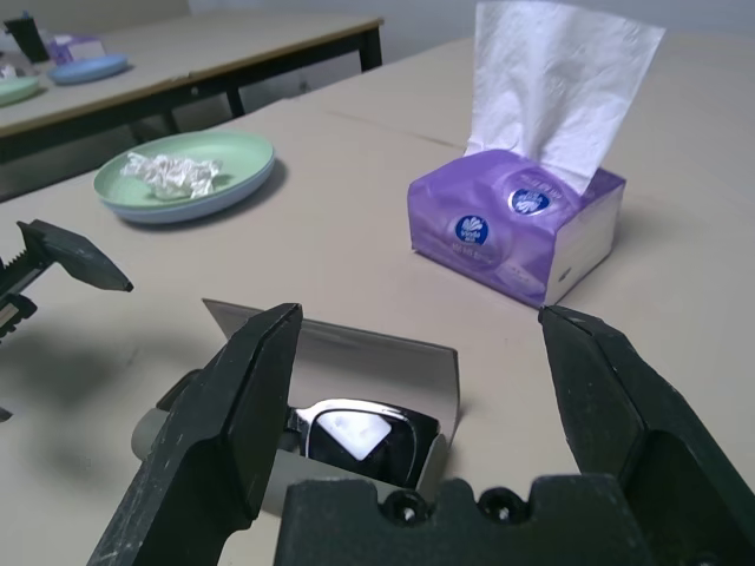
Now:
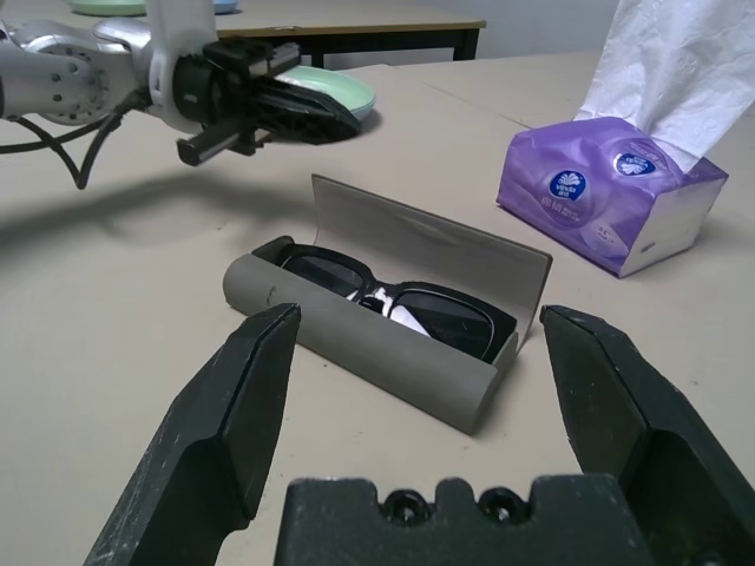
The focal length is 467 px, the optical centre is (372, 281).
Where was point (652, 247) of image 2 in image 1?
[569, 272]
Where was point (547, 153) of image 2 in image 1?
[445, 200]
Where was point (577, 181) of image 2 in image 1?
[479, 225]
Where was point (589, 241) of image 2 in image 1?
[506, 281]
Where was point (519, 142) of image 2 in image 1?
[415, 191]
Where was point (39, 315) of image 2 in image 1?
out of view
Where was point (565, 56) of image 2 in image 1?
[465, 40]
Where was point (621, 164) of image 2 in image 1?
[516, 203]
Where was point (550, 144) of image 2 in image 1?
[445, 189]
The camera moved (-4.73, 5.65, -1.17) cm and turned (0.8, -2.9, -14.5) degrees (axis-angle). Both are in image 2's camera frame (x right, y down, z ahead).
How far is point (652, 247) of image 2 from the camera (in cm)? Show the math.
In image 1: (569, 272)
Lens distortion: small
With the camera's turn undone = (569, 272) rotated by (-0.8, 2.9, 14.5) degrees = (592, 332)
Shift in y = 332 - 247 = 85 px
Pixels from centre = 332 - 281 = 51 px
Depth = (focal length * move down - pixels from centre * move ahead) / shift = (467 * 5.65 - 51 * (-1.17)) / 85 = (2638.55 - (-59.67)) / 85 = 2698.22 / 85 = 31.7 cm
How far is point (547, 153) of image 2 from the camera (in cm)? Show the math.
In image 1: (445, 200)
Lens distortion: small
With the camera's turn undone = (445, 200) rotated by (-0.8, 2.9, 14.5) degrees = (486, 230)
Shift in y = 230 - 153 = 77 px
Pixels from centre = 230 - 281 = -51 px
Depth = (focal length * move down - pixels from centre * move ahead) / shift = (467 * 5.65 - (-51) * (-1.17)) / 77 = (2638.55 - 59.67) / 77 = 2578.88 / 77 = 33.5 cm
